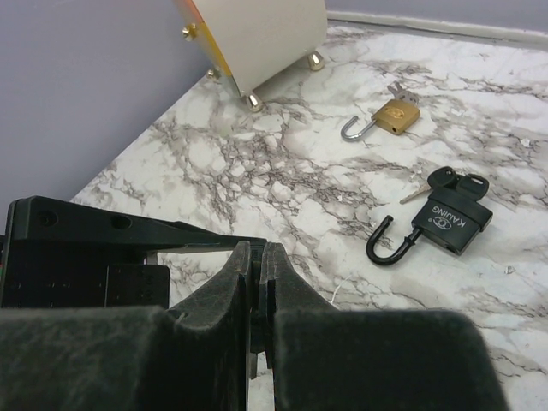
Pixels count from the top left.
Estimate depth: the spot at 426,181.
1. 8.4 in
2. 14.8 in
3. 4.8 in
2
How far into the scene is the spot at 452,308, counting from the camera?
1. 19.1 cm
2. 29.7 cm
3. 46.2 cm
2
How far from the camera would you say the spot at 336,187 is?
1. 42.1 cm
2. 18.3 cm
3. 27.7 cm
1
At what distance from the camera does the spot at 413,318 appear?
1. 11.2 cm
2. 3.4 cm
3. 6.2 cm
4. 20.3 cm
2
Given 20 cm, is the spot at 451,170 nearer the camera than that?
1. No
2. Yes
1
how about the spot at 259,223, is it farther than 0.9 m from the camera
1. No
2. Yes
1
